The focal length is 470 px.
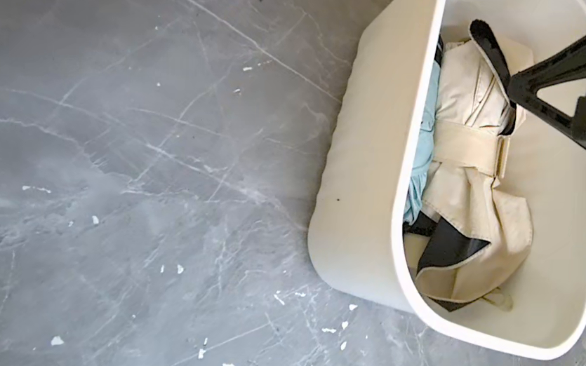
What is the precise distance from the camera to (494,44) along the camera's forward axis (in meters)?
0.32

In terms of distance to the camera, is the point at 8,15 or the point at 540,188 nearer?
the point at 8,15

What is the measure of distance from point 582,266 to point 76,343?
0.984 ft

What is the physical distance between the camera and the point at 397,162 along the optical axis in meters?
0.24

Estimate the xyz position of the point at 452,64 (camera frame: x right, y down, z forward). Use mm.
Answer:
(126, -88, 349)

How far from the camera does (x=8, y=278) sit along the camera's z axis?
0.29 m

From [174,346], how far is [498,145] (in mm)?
260

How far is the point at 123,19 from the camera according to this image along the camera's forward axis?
0.32m

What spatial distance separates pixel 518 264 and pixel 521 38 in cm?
17.2

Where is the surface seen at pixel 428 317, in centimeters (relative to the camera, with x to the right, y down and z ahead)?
(6.7, 6.2, 22.5)

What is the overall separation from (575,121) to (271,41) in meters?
0.23

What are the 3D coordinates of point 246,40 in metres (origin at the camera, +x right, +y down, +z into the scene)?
(-0.029, -0.097, 0.351)

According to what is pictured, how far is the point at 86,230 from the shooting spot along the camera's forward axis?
0.991 feet

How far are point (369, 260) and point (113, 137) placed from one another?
0.548ft

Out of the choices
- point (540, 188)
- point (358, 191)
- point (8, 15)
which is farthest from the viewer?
point (540, 188)

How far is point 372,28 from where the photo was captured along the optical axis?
0.36 metres

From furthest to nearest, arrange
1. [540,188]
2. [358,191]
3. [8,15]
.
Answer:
[540,188] > [8,15] > [358,191]

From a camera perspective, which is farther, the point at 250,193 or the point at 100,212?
the point at 250,193

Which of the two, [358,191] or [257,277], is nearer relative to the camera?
[358,191]

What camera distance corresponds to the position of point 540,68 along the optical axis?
259 mm

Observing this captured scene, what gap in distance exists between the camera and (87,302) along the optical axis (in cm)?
29.8

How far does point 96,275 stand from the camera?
0.988 ft

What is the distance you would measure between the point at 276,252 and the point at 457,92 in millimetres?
174
